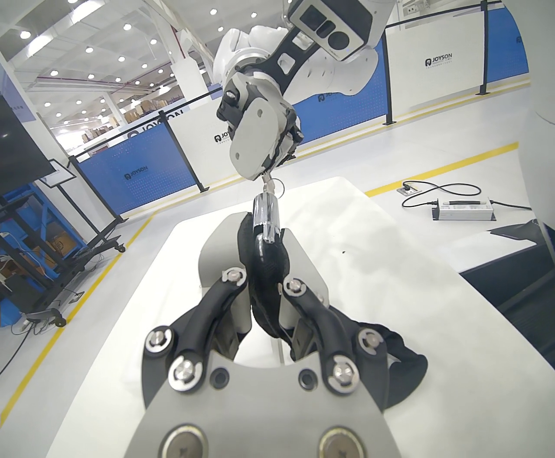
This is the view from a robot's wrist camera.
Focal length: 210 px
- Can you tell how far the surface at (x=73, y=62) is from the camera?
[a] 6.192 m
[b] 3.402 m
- b
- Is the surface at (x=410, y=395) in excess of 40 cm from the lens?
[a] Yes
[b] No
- b
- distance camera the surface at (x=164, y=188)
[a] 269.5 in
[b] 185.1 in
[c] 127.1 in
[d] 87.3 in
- c
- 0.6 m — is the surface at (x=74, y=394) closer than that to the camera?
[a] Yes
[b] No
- b
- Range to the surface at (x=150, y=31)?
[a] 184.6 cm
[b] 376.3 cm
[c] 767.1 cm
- b
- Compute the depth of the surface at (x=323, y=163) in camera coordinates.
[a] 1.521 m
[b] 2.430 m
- b
